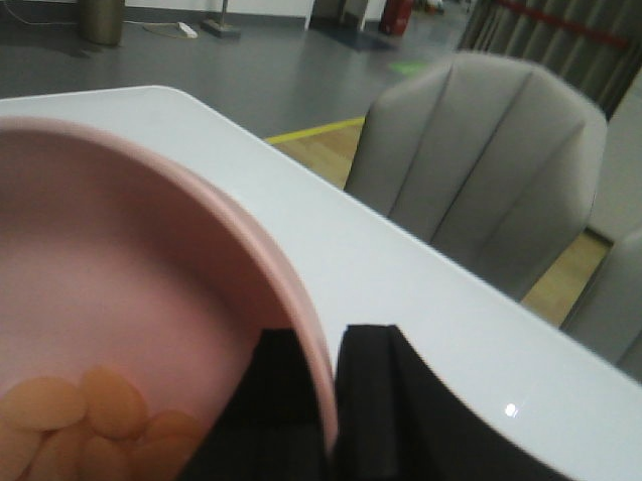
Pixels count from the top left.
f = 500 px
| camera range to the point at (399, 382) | 9.3 cm |
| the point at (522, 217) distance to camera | 97.2 cm |
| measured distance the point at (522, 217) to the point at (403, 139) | 28.8 cm |
